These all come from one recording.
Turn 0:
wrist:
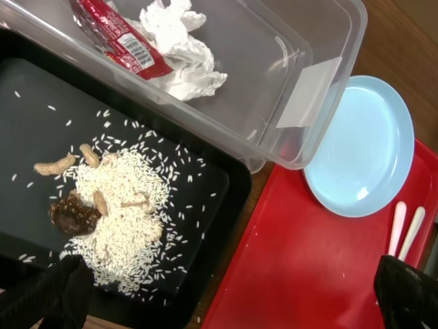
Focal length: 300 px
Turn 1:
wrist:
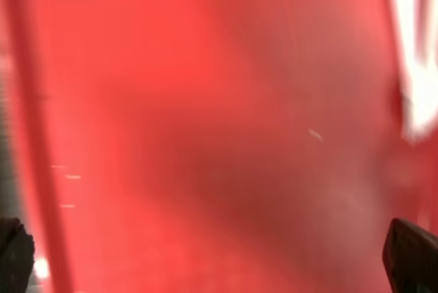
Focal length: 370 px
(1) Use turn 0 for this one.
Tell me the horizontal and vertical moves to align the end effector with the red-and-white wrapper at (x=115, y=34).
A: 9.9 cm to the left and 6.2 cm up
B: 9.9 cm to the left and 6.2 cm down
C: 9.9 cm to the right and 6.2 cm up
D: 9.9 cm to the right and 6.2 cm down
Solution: A
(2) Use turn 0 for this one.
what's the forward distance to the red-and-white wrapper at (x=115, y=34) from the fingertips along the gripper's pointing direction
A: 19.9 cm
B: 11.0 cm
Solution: A
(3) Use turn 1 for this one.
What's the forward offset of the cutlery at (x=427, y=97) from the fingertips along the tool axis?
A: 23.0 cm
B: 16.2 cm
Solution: B
